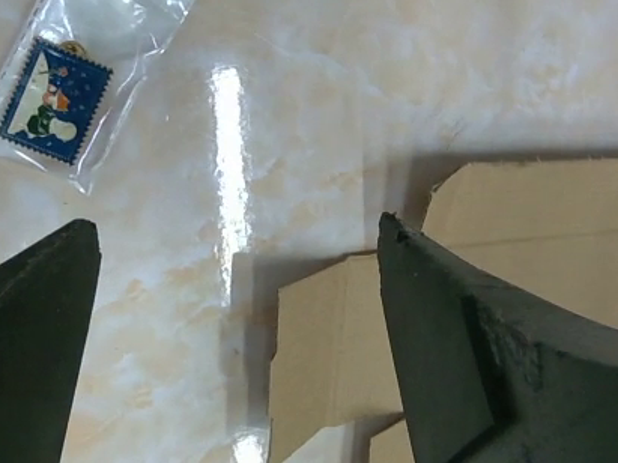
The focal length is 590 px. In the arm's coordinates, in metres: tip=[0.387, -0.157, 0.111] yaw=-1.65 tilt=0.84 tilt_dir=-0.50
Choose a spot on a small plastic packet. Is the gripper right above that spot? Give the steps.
Small plastic packet: pixel (98, 27)
Where the gripper would land: (141, 179)
Gap right in the picture ≈ -0.016 m
Gap up in the picture ≈ 0.059 m
Picture right, in the arm's axes = (cos(yaw), sin(yaw)) = (cos(-1.65), sin(-1.65)) = (-0.079, -0.997)
Picture up, in the arm's axes = (-sin(yaw), cos(yaw)) = (0.997, -0.079)
Move = gap right · picture right + gap up · picture up = -0.016 · (-0.079, -0.997) + 0.059 · (0.997, -0.079) = (0.060, 0.011) m
New position = tip + move = (0.387, -0.157) + (0.060, 0.011) = (0.447, -0.146) m
Distance to move = √(0.060² + 0.011²) = 0.061 m
Lined up (within 0.02 m)? 0.061 ≥ 0.02, so no
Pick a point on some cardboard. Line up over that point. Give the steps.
Cardboard: pixel (600, 238)
Where the gripper would land: (141, 179)
Gap right in the picture ≈ 0.282 m
Gap up in the picture ≈ -0.056 m
Picture right, in the arm's axes = (cos(yaw), sin(yaw)) = (cos(-1.65), sin(-1.65)) = (-0.079, -0.997)
Picture up, in the arm's axes = (-sin(yaw), cos(yaw)) = (0.997, -0.079)
Move = gap right · picture right + gap up · picture up = 0.282 · (-0.079, -0.997) + (-0.056) · (0.997, -0.079) = (-0.078, -0.277) m
New position = tip + move = (0.387, -0.157) + (-0.078, -0.277) = (0.309, -0.434) m
Distance to move = √((-0.078)² + (-0.277)²) = 0.288 m
Lined up to begin with (within 0.02 m)? 0.288 ≥ 0.02, so no
